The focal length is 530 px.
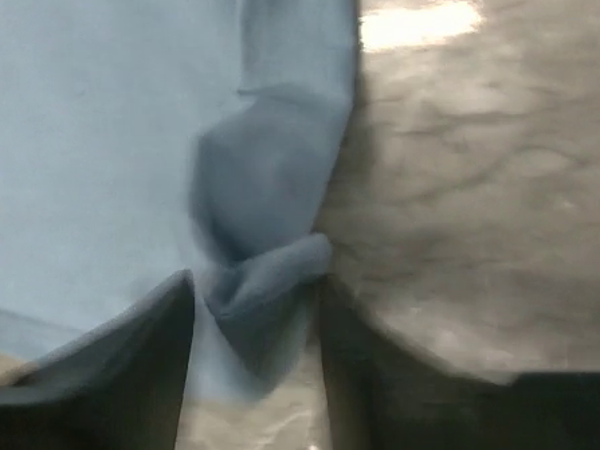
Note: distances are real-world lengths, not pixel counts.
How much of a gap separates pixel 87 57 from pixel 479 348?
202 mm

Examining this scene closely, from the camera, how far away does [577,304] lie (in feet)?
0.50

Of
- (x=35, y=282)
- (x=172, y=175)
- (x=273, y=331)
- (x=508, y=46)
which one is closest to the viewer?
(x=508, y=46)

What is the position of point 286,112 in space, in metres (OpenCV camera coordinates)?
(-0.005, -0.038, 0.176)

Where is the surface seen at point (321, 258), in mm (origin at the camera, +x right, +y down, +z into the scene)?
(7, 11, 180)

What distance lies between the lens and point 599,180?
0.14 metres

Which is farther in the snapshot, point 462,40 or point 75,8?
point 75,8

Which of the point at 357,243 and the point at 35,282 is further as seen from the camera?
the point at 35,282

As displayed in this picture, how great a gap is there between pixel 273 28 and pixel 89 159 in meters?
0.12

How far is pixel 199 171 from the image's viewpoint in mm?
199

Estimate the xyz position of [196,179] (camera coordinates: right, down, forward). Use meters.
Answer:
(-0.040, -0.017, 0.200)

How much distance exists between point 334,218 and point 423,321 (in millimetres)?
46

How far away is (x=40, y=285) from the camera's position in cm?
29.4

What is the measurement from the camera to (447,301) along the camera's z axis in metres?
0.17

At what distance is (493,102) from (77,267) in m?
0.22

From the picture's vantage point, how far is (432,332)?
0.18m

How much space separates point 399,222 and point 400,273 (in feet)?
0.06

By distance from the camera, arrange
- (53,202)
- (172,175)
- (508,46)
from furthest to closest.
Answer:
(53,202)
(172,175)
(508,46)

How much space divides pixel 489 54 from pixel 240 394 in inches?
6.27

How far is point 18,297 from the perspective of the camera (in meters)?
0.31

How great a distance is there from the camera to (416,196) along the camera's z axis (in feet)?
0.56

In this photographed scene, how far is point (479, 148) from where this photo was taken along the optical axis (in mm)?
157

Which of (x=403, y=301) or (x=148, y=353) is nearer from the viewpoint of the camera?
(x=148, y=353)
